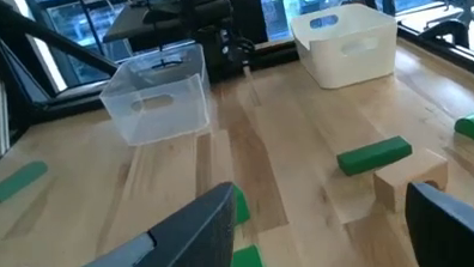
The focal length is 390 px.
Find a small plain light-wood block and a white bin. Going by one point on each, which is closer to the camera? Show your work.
Small plain light-wood block: pixel (420, 168), depth ≈ 34.5 cm
White bin: pixel (348, 42), depth ≈ 57.1 cm
Comparison: 34.5 < 57.1
Closer: small plain light-wood block
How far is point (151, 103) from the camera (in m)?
0.53
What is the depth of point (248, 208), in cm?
38.6
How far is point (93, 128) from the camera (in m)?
0.65
